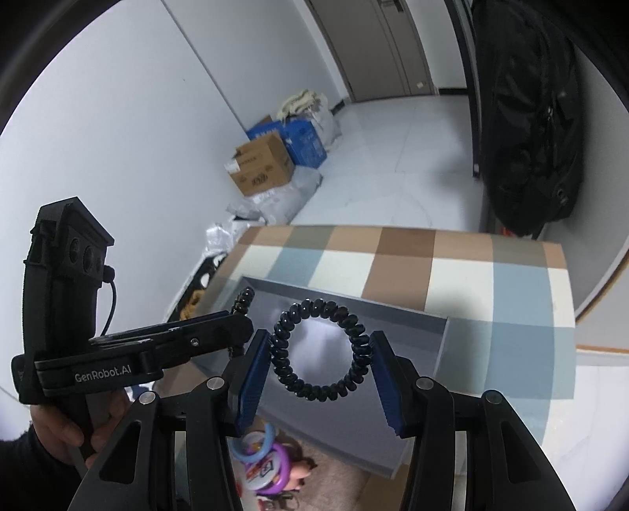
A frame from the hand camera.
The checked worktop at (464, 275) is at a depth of 20.0 centimeters.
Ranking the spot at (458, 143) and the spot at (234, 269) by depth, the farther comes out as the spot at (458, 143).
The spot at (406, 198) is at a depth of 92.2 centimeters.
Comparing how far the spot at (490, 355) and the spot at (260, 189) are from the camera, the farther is the spot at (260, 189).
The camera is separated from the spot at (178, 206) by 91.5 centimeters.
